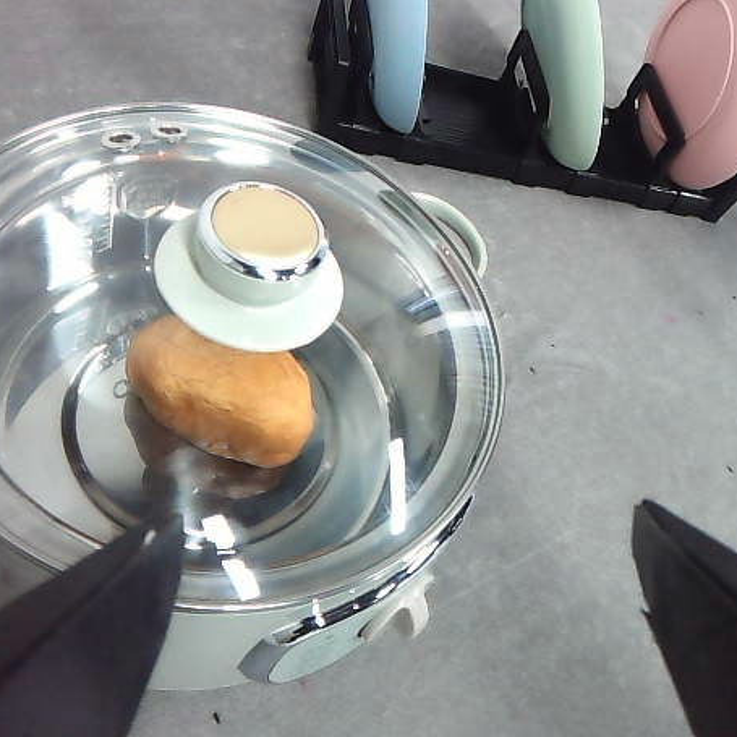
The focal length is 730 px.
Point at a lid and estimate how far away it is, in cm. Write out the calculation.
Pixel: (26, 282)
Opposite edges: (146, 513), (263, 118)
Apparent span = √((263 - 146)² + (513 - 118)²) = 412 px
Actual span ≈ 20.4 cm
Depth = focal length · actual span / apparent span = 730 · 20.4 / 412 = 36.1 cm
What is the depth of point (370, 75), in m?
0.55
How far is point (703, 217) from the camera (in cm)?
72.9
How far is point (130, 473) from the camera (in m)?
0.36
